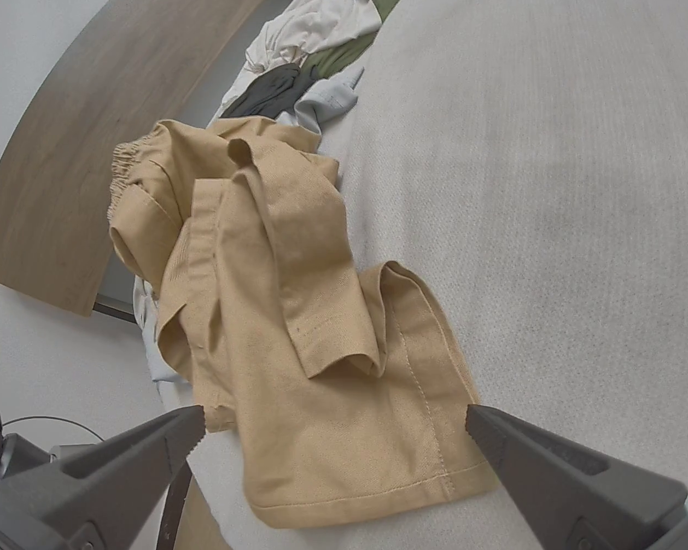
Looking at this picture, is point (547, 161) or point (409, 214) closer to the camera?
point (547, 161)

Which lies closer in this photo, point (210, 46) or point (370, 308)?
point (370, 308)

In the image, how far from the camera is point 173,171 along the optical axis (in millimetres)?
213

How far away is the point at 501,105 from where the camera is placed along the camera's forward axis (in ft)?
0.45

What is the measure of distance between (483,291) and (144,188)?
25.2 cm

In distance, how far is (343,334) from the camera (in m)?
0.12

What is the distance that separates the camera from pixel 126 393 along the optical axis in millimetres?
720

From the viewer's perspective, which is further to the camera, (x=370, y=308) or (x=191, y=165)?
(x=191, y=165)

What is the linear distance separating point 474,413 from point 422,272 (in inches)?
2.88

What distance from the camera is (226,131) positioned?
0.27 m

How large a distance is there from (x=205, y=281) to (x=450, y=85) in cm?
21.9

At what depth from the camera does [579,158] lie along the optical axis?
101 millimetres

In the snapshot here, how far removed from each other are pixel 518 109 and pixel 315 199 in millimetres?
124

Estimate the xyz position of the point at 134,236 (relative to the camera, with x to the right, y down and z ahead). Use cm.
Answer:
(-16.2, -2.9, 18.6)

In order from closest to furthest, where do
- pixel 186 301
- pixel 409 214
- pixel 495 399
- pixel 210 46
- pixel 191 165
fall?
pixel 495 399, pixel 409 214, pixel 186 301, pixel 191 165, pixel 210 46

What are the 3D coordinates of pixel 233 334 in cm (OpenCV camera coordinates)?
(-5.4, 2.9, 13.2)

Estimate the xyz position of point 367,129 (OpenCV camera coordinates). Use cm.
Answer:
(1.9, -11.5, 20.9)

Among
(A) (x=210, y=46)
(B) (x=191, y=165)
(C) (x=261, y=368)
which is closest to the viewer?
(C) (x=261, y=368)

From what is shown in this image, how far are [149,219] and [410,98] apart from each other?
0.22 metres

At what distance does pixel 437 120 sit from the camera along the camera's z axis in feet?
0.54

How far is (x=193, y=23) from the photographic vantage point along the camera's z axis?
23.64 inches

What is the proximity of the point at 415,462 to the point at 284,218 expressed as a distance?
11.9 cm

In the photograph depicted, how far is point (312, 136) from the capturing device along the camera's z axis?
0.787ft
